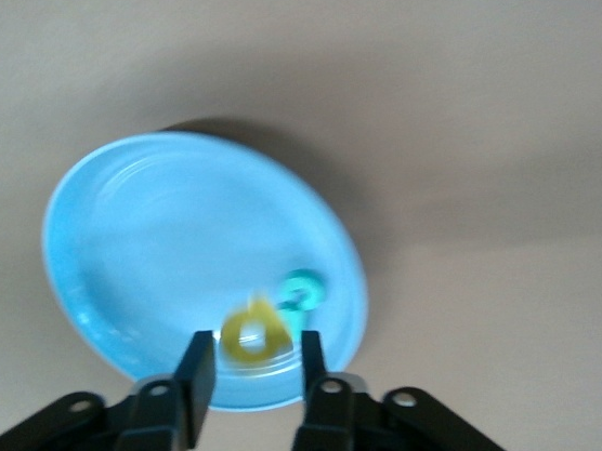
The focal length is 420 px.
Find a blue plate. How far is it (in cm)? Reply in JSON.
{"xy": [173, 226], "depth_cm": 25.5}
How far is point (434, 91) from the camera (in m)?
0.20
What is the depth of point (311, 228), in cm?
23.5
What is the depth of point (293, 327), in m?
0.26
